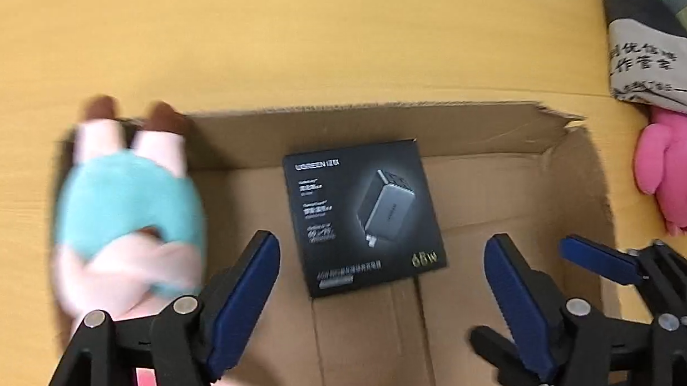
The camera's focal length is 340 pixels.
What gripper opening do I need for the black UGREEN charger box seen at 365,224? Use a full sentence.
Edge to edge, the black UGREEN charger box seen at 365,224 spans 102 mm.
Which of the cardboard box seen at 371,382 and the pink plush seen at 673,166 is at the front, depth-wise? Use a full sentence.
Looking at the cardboard box seen at 371,382 and the pink plush seen at 673,166, what sits nearer the lens is the cardboard box.
From the camera, how far is the black UGREEN charger box seen at 365,224? Use a full sentence.
From the lens, the black UGREEN charger box seen at 365,224 is about 235 mm away.
How far off is the plush toy seen at 129,224 from whoever took this picture? Use a full sentence.
The image puts the plush toy seen at 129,224 at a depth of 143 mm.
Q: distance between the pink plush seen at 673,166 and the cardboard box seen at 371,382? Use a full sentence.
The estimated distance from the cardboard box seen at 371,382 to the pink plush seen at 673,166 is 494 mm.
